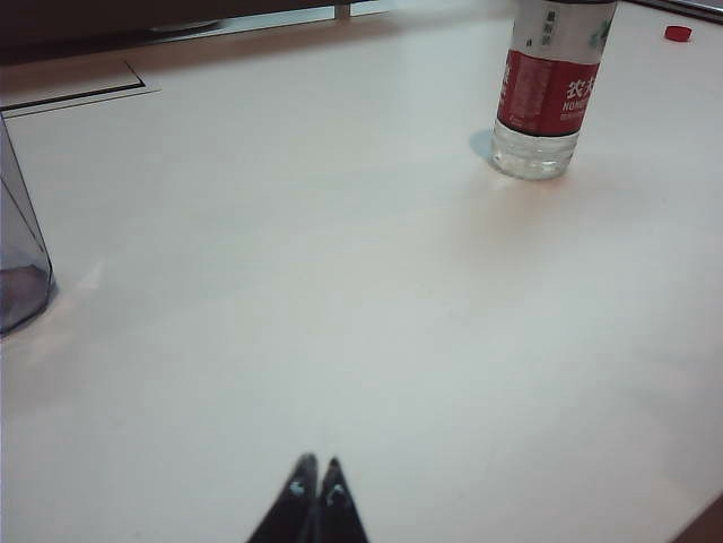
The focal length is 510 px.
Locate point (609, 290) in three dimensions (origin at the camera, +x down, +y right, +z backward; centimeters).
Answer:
(1.1, 14.5, -31.4)

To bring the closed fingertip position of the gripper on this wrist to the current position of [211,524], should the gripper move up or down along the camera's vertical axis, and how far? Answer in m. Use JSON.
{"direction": "down", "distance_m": 0.061}

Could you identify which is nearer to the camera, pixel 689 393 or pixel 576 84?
pixel 689 393

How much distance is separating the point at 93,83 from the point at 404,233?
1.394ft

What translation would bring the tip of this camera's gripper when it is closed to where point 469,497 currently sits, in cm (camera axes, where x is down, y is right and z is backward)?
(5.4, 5.0, -11.7)

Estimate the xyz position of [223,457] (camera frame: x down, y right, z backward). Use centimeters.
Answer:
(8.0, -6.4, -22.4)

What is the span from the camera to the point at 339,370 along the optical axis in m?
0.262

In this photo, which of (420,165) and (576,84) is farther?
(420,165)

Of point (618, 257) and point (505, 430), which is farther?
point (618, 257)

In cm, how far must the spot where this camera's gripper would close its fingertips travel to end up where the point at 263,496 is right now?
13.3

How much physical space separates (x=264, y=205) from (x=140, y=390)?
173 millimetres

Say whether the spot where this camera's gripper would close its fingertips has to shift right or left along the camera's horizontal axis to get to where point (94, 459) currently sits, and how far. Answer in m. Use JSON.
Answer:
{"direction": "left", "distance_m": 0.110}

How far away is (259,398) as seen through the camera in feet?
0.815

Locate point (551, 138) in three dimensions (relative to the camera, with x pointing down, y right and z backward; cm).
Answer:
(-10.4, 14.0, -39.9)

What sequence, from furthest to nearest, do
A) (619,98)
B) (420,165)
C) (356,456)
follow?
(619,98) > (420,165) > (356,456)

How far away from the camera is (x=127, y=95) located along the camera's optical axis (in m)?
0.538

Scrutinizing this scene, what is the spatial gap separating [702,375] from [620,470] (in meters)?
0.081

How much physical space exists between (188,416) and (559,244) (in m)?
0.256

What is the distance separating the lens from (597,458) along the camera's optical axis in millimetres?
227

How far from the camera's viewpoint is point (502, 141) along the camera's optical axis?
418 mm

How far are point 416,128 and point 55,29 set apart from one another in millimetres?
460

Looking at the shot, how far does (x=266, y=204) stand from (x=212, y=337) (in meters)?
0.137

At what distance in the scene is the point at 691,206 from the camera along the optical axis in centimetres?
39.3

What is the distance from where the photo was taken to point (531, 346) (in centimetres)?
27.8

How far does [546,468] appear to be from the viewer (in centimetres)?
22.3

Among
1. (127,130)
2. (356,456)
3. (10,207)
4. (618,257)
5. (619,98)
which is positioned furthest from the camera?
(619,98)

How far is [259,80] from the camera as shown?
579 mm
